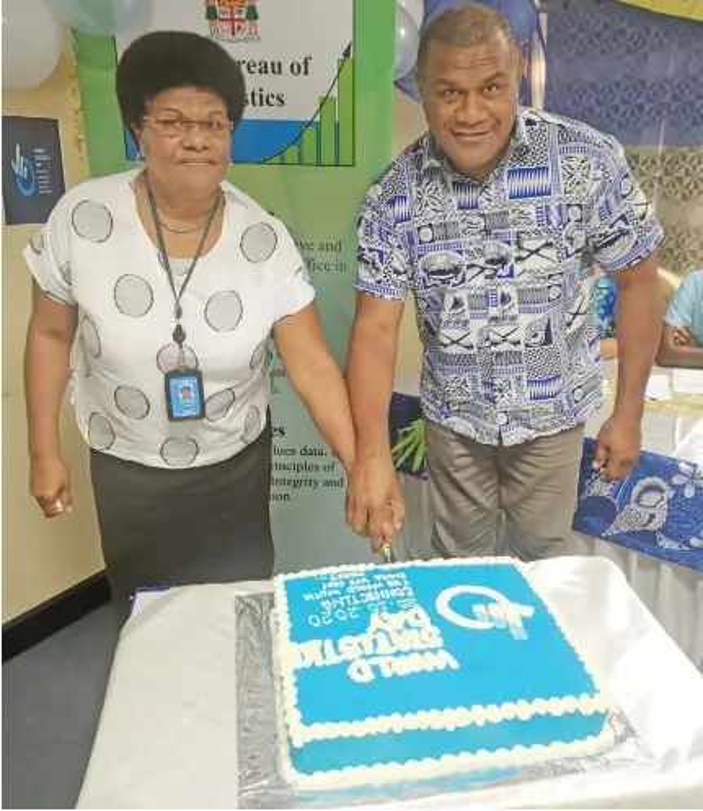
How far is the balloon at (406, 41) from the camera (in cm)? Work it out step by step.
Endpoints: (399, 3), (397, 80)
Actual size ≈ 16.5 cm
Apparent size = √((399 − 397)² + (80 − 3)²) = 77 px
Focal length ≈ 760 px
Distance from the camera = focal length × actual size ÷ apparent size = 760 × 16.5 ÷ 77 = 162.9 cm
